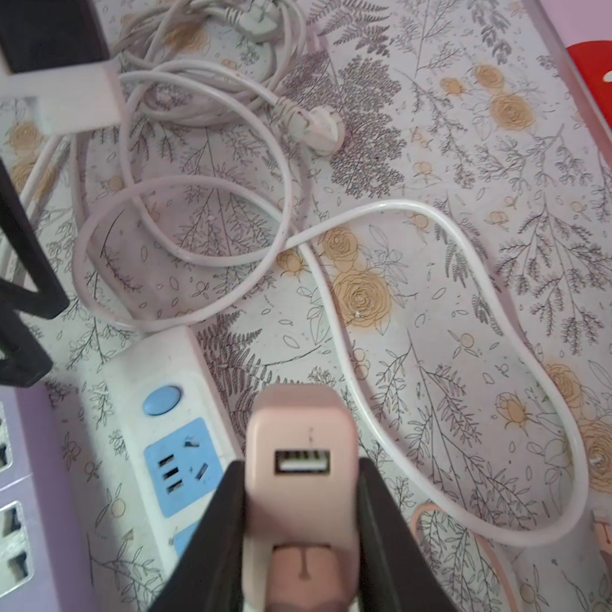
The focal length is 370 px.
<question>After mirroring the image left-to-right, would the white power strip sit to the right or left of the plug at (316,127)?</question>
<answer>right</answer>
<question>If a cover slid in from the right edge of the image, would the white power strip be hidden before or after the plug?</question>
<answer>after</answer>
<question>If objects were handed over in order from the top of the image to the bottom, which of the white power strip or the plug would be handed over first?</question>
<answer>the plug</answer>
